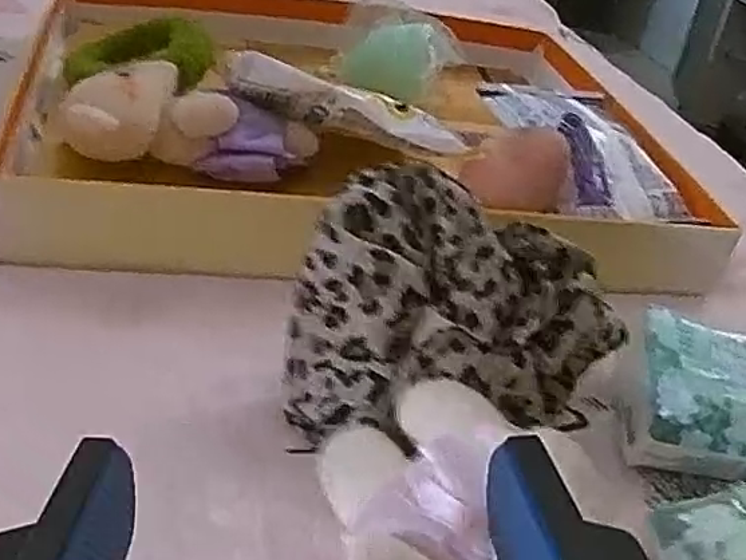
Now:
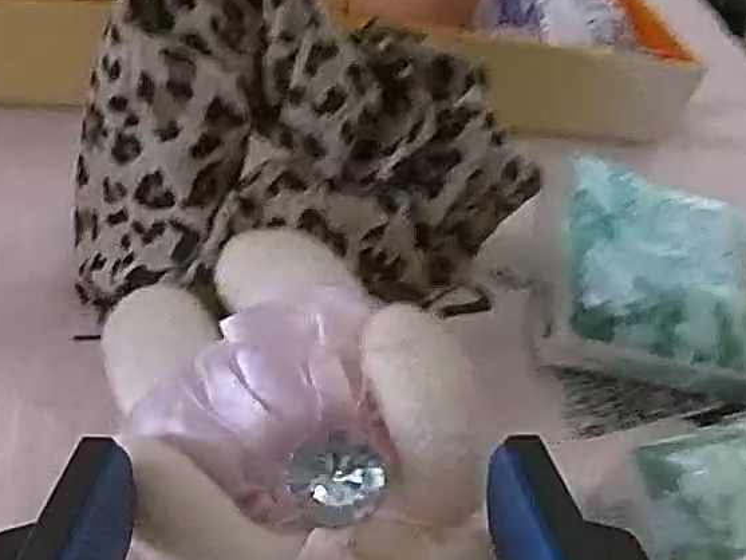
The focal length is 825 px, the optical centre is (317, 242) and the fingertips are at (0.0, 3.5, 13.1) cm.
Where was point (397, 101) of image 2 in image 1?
[530, 284]
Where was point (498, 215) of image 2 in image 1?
[591, 360]
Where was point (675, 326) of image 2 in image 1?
[725, 429]
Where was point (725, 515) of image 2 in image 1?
[720, 554]
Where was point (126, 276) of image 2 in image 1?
[332, 410]
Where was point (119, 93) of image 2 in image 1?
[334, 277]
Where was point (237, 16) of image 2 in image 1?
[417, 219]
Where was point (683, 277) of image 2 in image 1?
[730, 394]
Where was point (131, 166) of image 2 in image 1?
[338, 330]
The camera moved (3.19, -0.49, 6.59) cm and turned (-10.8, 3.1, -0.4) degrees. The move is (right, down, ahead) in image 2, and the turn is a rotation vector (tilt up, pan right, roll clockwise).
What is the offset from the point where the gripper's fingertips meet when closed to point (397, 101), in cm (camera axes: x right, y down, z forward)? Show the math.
Match in image 1: (530, 284)
Lens distortion: too large to triangulate
Estimated depth ≈ 16.5 cm
Right of the camera = (x − centre x) × depth ÷ focal length = (397 − 317) × 16.5 ÷ 825 = 1.6 cm
Down from the camera = (y − centre y) × depth ÷ focal length = (101 − 242) × 16.5 ÷ 825 = -2.8 cm
From the fingertips = (right, down, depth) − fingertips = (1.6, -2.8, 16.5) − (0.0, 3.5, 13.1) = (1.6, -6.3, 3.4) cm
If I closed now, would that point be between the fingertips? no
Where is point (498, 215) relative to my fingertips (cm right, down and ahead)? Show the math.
Match in image 1: (591, 360)
Lens distortion: too large to triangulate
Estimated depth ≈ 18.5 cm
Right of the camera = (x − centre x) × depth ÷ focal length = (498 − 317) × 18.5 ÷ 825 = 4.1 cm
Down from the camera = (y − centre y) × depth ÷ focal length = (215 − 242) × 18.5 ÷ 825 = -0.6 cm
From the fingertips = (right, down, depth) − fingertips = (4.1, -0.6, 18.5) − (0.0, 3.5, 13.1) = (4.1, -4.1, 5.4) cm
If I closed now, would that point be between the fingertips? no
